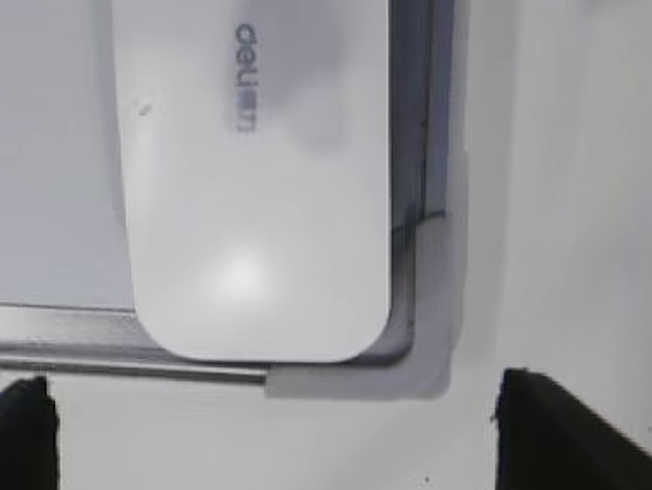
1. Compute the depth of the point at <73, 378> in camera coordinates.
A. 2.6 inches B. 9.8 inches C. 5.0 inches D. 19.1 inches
B. 9.8 inches
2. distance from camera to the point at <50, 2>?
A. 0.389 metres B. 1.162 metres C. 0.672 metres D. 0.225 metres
D. 0.225 metres
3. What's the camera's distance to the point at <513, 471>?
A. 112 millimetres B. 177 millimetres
A. 112 millimetres
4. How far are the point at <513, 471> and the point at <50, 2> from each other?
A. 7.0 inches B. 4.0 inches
A. 7.0 inches
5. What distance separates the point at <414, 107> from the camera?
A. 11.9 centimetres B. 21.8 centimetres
B. 21.8 centimetres
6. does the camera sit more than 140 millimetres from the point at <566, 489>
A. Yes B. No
B. No
